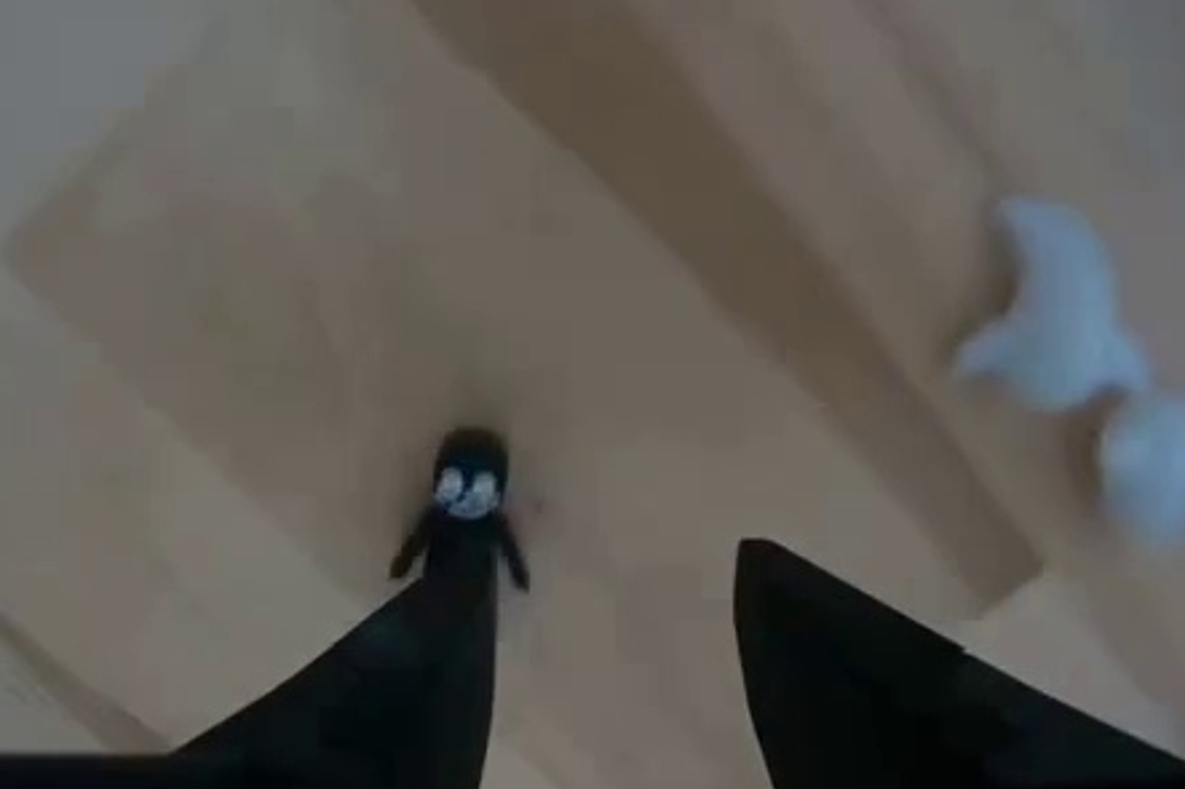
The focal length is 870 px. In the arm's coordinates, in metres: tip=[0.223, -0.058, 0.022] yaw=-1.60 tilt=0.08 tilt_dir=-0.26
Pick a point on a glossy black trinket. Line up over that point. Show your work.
Glossy black trinket: at (466, 493)
Where the gripper would land: (602, 486)
Offset right in the picture ≈ -0.021 m
Offset up in the picture ≈ 0.002 m
Picture right, in the arm's axes = (cos(yaw), sin(yaw)) = (cos(-1.60), sin(-1.60)) = (-0.029, -1.000)
Picture up, in the arm's axes = (-sin(yaw), cos(yaw)) = (1.000, -0.029)
Move = offset right × picture right + offset up × picture up = -0.021 × (-0.029, -1.000) + 0.002 × (1.000, -0.029) = (0.003, 0.021) m
Target = tip + move = (0.223, -0.058) + (0.003, 0.021) = (0.226, -0.037) m
Distance to move = √(0.003² + 0.021²) = 0.021 m
Lined up before moving (within 0.02 m)? 0.021 ≥ 0.02, so no
